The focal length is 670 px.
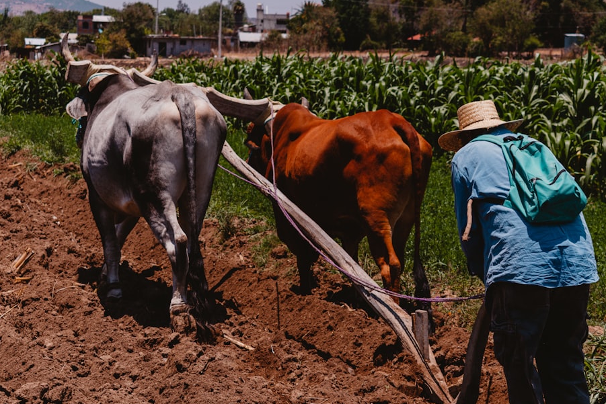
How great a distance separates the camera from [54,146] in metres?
12.6

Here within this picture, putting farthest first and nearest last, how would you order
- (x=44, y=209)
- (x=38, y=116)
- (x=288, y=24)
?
1. (x=288, y=24)
2. (x=38, y=116)
3. (x=44, y=209)

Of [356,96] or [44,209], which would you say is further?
[356,96]

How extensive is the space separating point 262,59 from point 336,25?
178ft

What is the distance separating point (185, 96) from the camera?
18.9 ft

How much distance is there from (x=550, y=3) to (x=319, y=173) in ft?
228

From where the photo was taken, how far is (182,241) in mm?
5587

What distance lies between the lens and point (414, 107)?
1329 centimetres

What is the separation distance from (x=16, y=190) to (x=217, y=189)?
319cm

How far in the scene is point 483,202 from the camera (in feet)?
13.1

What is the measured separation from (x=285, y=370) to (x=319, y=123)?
2.73 m

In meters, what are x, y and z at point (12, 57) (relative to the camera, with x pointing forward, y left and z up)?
(73.15, 31.49, 15.67)

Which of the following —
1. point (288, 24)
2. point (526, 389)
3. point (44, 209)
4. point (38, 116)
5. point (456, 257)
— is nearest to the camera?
point (526, 389)

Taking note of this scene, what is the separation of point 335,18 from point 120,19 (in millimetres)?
25767

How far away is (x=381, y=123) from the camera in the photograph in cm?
593

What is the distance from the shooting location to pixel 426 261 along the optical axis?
7469 mm

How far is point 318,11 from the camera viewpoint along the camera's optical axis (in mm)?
71677

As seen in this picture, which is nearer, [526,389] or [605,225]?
[526,389]

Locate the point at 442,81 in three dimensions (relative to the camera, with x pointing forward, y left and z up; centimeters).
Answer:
(1350, -282, 242)

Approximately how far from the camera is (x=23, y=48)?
80.3m

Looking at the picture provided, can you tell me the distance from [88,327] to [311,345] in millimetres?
1978

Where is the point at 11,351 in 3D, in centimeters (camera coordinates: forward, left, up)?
(525, 228, -117)

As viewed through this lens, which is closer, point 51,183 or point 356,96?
point 51,183
